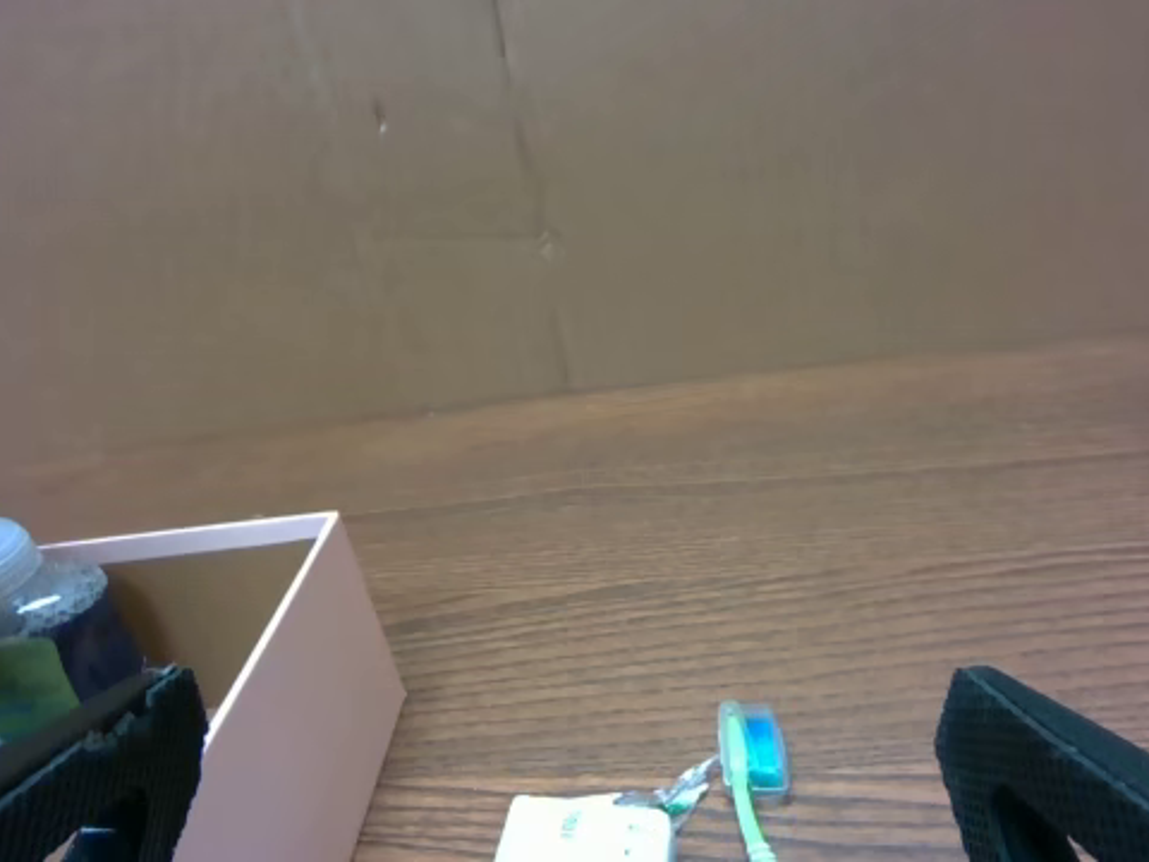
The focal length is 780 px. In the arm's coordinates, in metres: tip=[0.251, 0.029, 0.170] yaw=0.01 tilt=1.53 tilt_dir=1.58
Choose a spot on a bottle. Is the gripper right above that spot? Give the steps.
Bottle: at (17, 647)
Where the gripper would land: below the image
Gap right in the image ≈ -0.231 m
Gap up in the image ≈ 0.158 m
Image right, in the arm's axes = (cos(yaw), sin(yaw)) = (cos(0.01), sin(0.01)) = (1.000, 0.010)
Image up, in the arm's axes = (-sin(yaw), cos(yaw)) = (-0.010, 1.000)
Move = gap right × image right + gap up × image up = -0.231 × (1.000, 0.010) + 0.158 × (-0.010, 1.000) = (-0.233, 0.156) m
Goal = tip + move = (0.251, 0.029) + (-0.233, 0.156) = (0.018, 0.185) m
Length of the move = √((-0.233)² + 0.156²) = 0.280 m
Lined up (within 0.02 m)? 0.280 ≥ 0.02, so no
